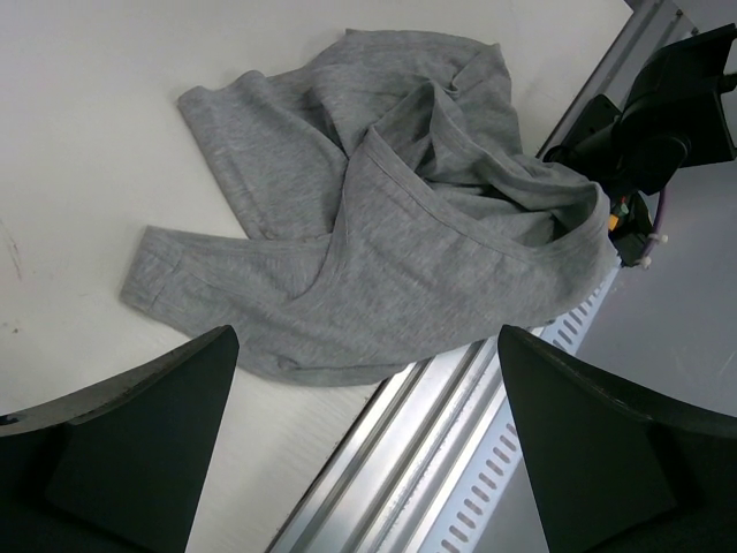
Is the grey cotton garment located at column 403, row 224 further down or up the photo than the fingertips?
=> Up.
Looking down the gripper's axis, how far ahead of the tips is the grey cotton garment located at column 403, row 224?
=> 0.152 m.
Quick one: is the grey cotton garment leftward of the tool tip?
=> No.
